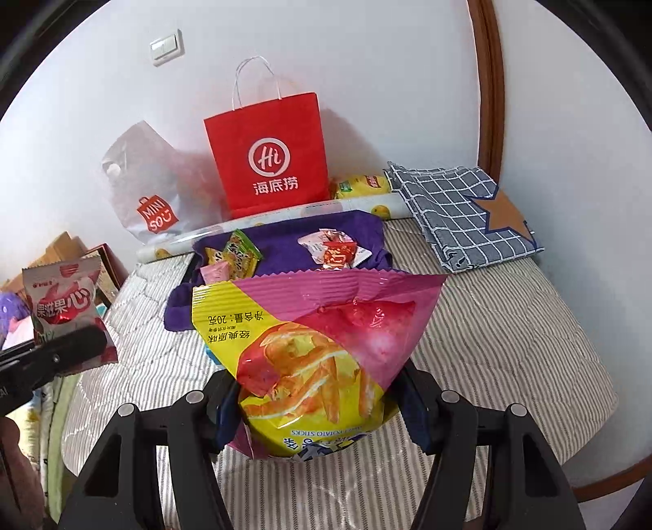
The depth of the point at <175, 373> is 291 millimeters.
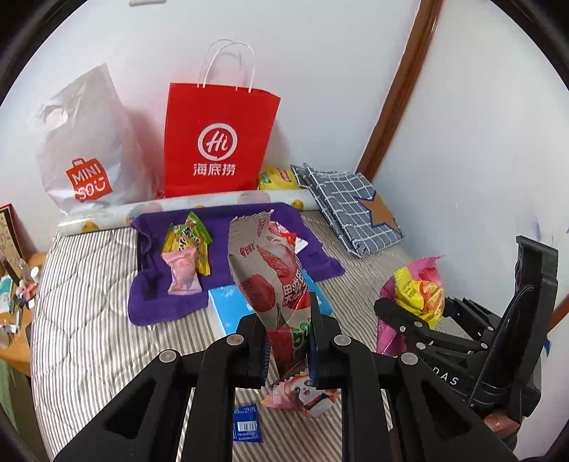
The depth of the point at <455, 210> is 517 millimeters.
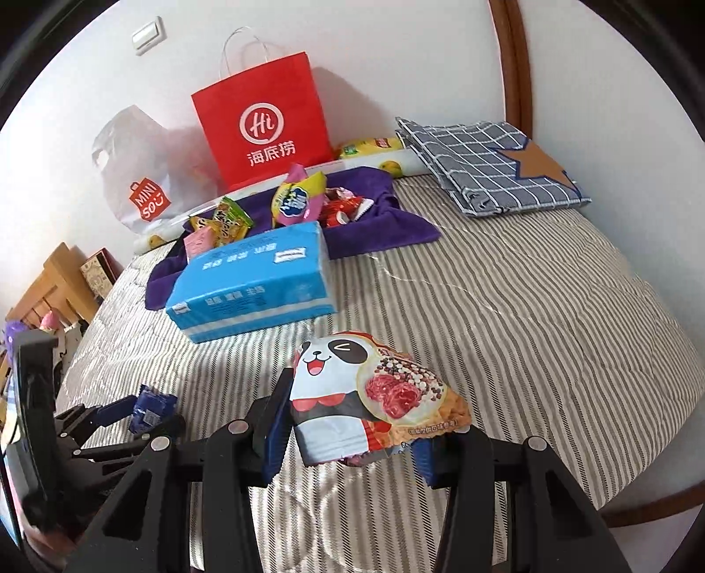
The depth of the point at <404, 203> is 374 millimeters.
